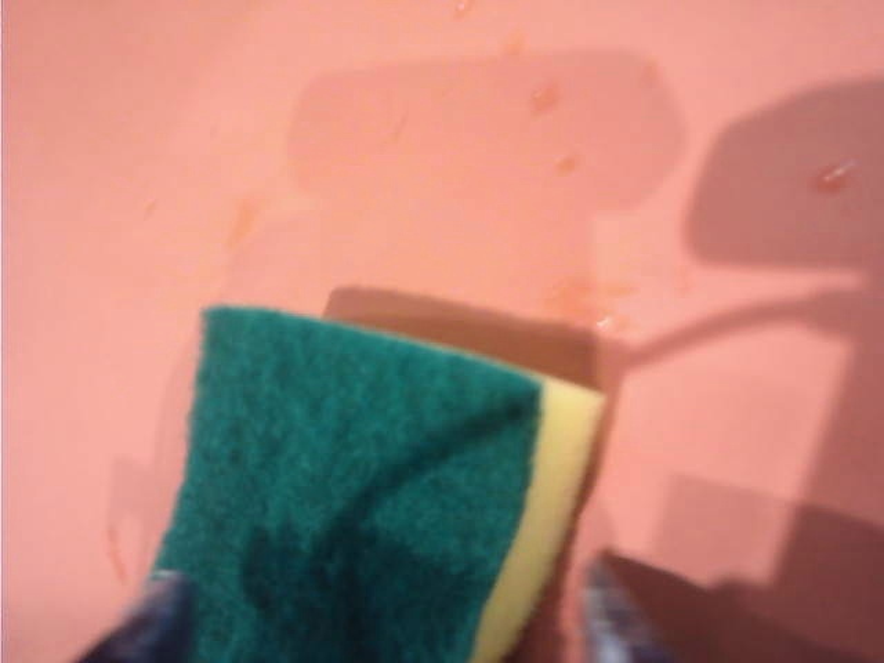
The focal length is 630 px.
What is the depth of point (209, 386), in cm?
11.3
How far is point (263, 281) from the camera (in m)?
0.151
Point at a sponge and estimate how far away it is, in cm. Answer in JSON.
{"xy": [379, 493], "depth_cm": 9.3}
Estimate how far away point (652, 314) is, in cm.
10.3
